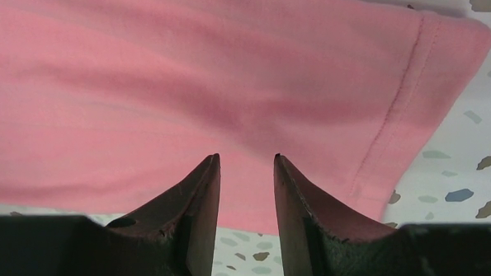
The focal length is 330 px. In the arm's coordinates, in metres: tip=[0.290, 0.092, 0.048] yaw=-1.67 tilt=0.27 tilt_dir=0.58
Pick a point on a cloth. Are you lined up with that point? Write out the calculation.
Cloth: at (120, 76)
Where the gripper would land: (258, 113)
Error right in the image ≈ -0.078 m
Error up in the image ≈ 0.016 m
Image right, in the arm's axes = (cos(yaw), sin(yaw)) = (cos(-1.67), sin(-1.67)) = (-0.099, -0.995)
Image up, in the arm's axes = (-sin(yaw), cos(yaw)) = (0.995, -0.099)
Move = error right * image right + error up * image up = -0.078 * (-0.099, -0.995) + 0.016 * (0.995, -0.099) = (0.024, 0.076) m
New position = tip + move = (0.290, 0.092) + (0.024, 0.076) = (0.314, 0.168) m
Length of the move = sqrt(0.024^2 + 0.076^2) = 0.080 m
Lined up (within 0.02 m)? 0.080 >= 0.02, so no
